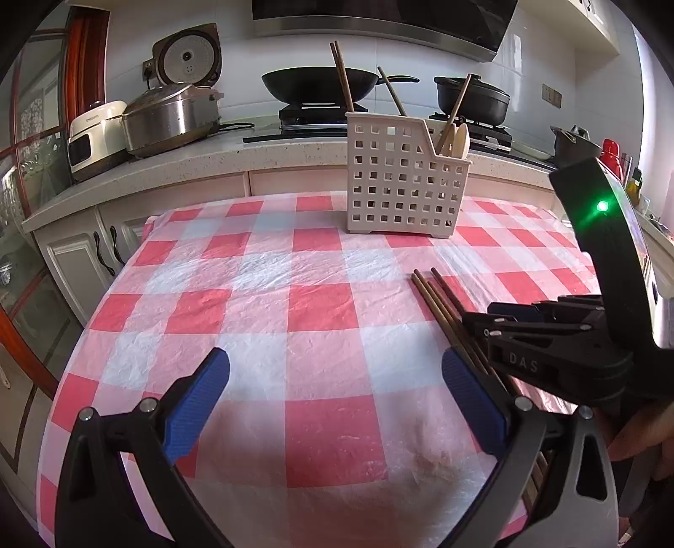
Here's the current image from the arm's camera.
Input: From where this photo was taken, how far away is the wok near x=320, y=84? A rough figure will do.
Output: around 47 centimetres
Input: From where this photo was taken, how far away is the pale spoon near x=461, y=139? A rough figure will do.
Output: around 26 centimetres
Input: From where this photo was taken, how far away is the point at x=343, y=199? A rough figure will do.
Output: around 42 centimetres
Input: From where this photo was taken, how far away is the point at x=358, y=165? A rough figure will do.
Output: around 27 centimetres
